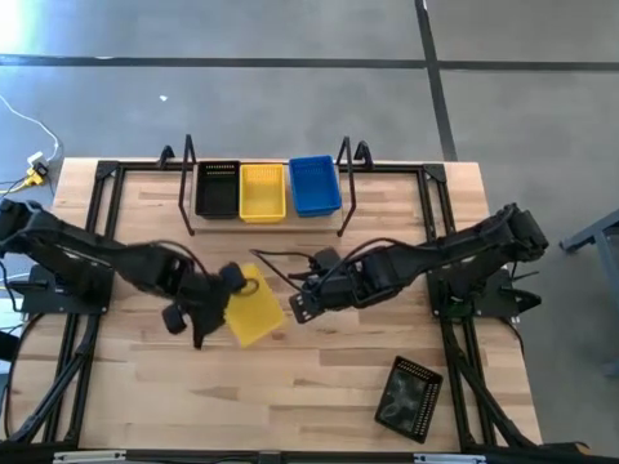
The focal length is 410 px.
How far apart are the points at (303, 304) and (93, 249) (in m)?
0.38
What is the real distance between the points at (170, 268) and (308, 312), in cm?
26.4
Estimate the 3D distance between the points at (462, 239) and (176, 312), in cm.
54.3
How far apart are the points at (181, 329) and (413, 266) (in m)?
0.46
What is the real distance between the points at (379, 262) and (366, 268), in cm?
2.4
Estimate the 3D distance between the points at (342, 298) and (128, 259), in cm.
35.5
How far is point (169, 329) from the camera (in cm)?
82.0
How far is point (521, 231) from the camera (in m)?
0.67
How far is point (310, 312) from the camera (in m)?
0.76
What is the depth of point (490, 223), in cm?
63.3
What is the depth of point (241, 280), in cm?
80.5
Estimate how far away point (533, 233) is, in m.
0.66
